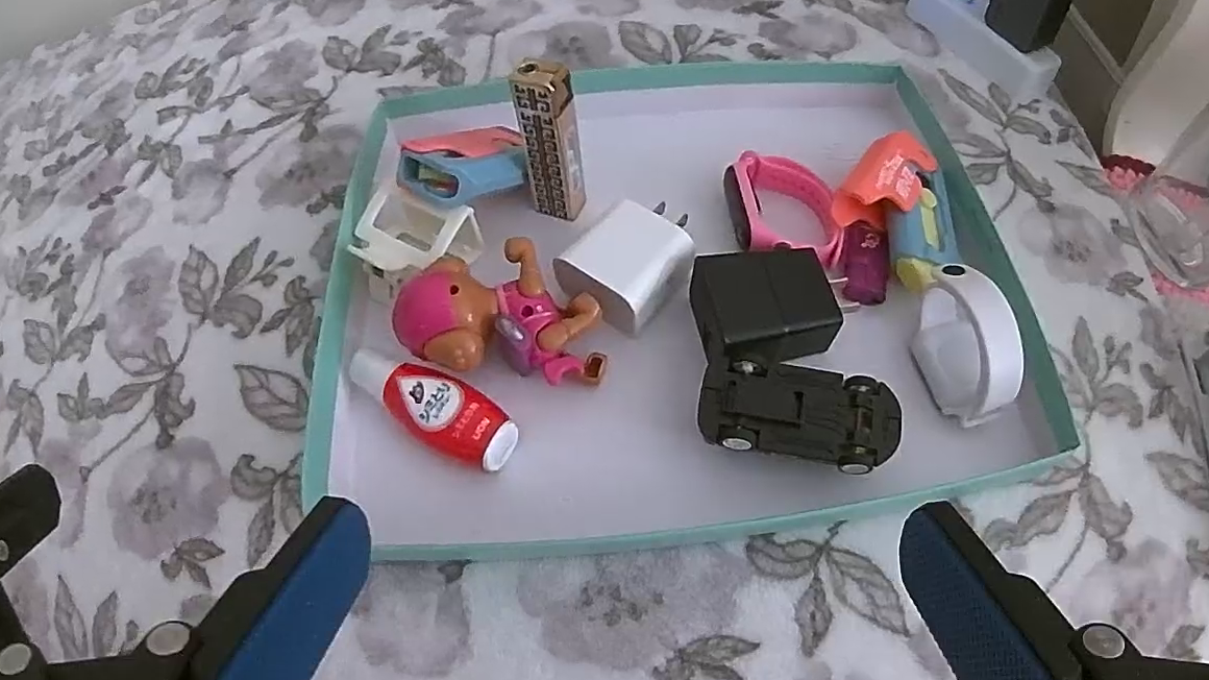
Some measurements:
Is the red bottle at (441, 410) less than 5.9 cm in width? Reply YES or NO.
YES.
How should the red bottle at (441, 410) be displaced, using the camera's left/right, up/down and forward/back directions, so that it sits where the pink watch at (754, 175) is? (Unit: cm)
12.6 right, then 9.9 up, then 6.6 forward
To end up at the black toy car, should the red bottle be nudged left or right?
right
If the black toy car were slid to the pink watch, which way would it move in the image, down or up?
up
